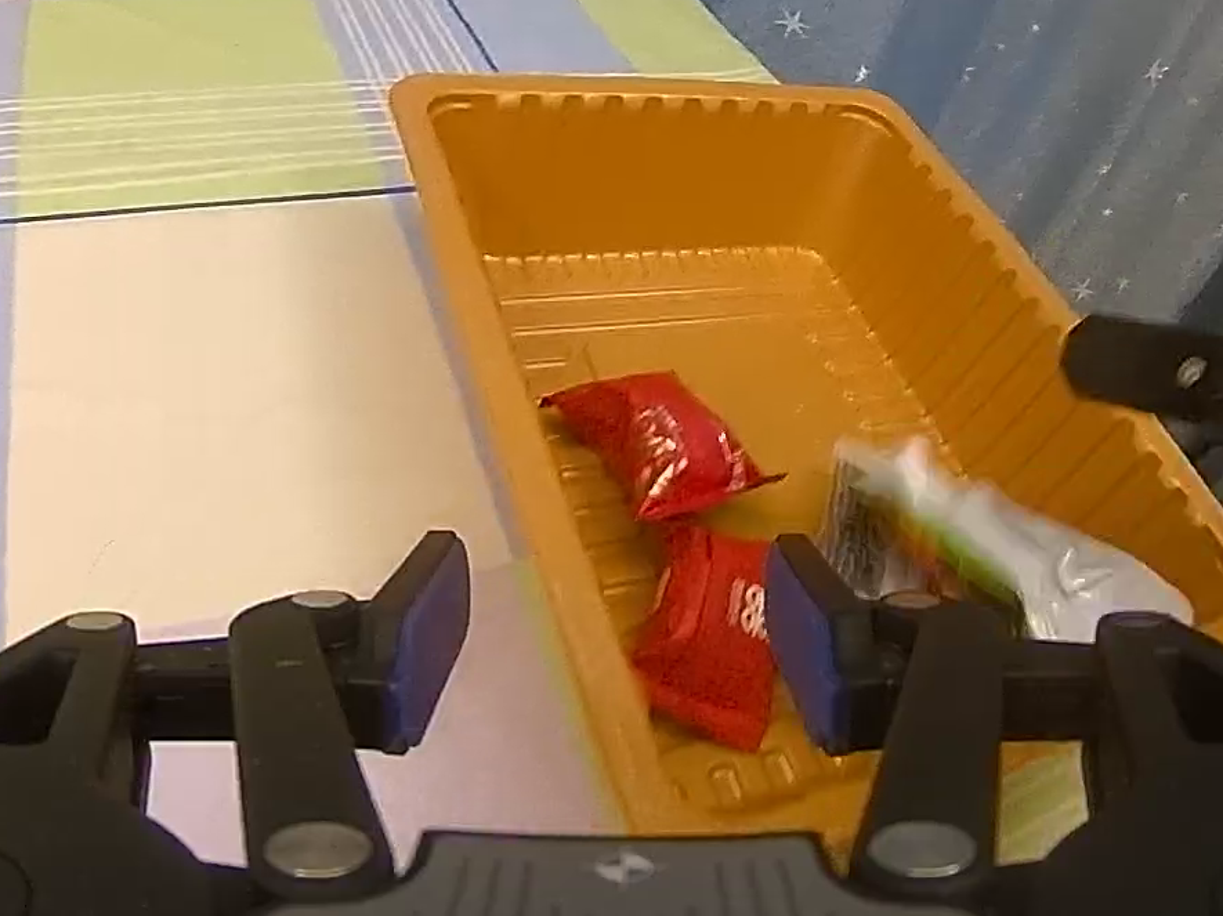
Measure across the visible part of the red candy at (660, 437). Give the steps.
Real size ~ 3.5 cm
Edges: (613, 477), (701, 403)
Size in pixels = sqrt((701 - 613)**2 + (477 - 403)**2) = 115 px
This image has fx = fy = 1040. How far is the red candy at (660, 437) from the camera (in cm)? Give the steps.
Depth = focal length * real size / size in pixels = 1040 * 3.5 / 115 = 31.7 cm
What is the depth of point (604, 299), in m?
0.384
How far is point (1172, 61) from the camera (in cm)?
94.8
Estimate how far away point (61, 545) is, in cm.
25.3
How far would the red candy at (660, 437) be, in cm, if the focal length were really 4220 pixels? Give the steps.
Depth = focal length * real size / size in pixels = 4220 * 3.5 / 115 = 128.4 cm
